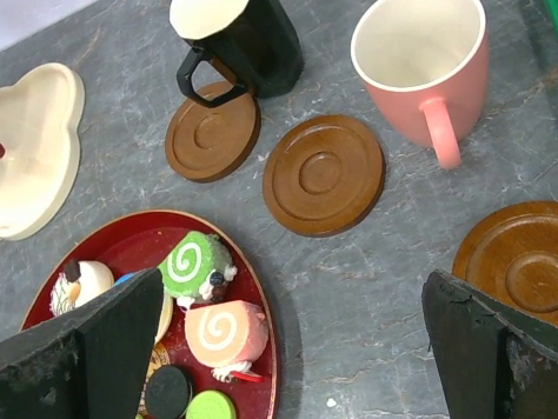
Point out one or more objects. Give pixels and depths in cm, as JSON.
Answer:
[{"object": "pink mug", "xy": [423, 55], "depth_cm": 33.1}]

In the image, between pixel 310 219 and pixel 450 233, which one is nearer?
pixel 450 233

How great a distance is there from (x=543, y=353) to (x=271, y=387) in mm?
275

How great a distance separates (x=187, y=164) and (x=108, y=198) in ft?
0.379

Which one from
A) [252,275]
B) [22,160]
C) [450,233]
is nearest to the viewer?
[450,233]

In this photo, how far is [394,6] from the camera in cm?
30.6

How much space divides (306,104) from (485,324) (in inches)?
14.16

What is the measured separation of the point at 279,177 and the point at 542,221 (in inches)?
8.28

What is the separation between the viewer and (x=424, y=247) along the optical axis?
33.9 centimetres

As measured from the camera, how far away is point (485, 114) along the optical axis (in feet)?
1.160

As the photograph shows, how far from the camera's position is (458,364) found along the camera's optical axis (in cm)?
11.6

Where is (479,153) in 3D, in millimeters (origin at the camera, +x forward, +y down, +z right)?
(345, -42, 152)

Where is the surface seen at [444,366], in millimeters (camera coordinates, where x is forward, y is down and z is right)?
(127, 45, 47)

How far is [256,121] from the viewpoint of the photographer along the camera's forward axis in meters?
0.447

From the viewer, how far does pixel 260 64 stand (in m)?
0.404

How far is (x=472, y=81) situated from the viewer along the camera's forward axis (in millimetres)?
284

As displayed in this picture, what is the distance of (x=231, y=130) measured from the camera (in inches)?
18.03

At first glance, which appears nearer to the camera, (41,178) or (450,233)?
(450,233)
